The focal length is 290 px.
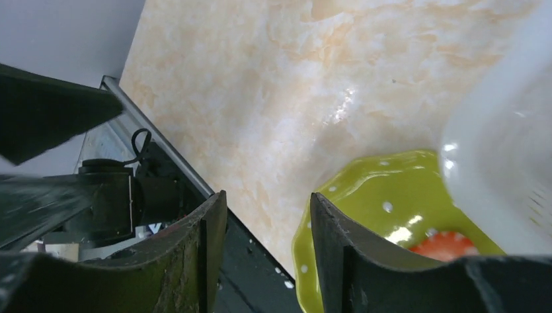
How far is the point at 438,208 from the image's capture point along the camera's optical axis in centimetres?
20.9

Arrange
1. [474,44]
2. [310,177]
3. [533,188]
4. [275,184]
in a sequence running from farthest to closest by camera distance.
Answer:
[275,184] > [310,177] > [474,44] > [533,188]

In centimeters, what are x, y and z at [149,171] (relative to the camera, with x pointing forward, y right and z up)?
(43.2, -19.3, -2.2)

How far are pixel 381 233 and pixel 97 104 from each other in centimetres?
22.2

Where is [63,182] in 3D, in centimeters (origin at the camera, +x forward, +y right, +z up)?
(10.4, -7.8, -1.0)

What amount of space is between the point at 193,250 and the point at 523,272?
0.075 meters

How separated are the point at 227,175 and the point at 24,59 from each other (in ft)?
1.282

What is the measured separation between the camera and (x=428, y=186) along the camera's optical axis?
213 millimetres

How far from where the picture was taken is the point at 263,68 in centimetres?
31.9

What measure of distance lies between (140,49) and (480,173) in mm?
504

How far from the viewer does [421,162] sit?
0.692 ft

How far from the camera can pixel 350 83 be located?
0.854 ft

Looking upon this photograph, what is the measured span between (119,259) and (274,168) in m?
0.244

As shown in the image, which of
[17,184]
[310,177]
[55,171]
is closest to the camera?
[17,184]

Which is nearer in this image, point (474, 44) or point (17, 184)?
point (17, 184)

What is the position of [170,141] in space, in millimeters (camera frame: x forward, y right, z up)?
(417, -155, 22)

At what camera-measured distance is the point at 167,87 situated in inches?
16.70

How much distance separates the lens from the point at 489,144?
12.3cm

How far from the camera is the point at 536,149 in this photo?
18.5 cm

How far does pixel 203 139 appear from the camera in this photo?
375mm

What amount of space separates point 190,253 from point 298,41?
26.2cm

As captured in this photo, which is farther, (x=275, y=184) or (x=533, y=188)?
(x=275, y=184)

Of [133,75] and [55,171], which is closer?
[133,75]
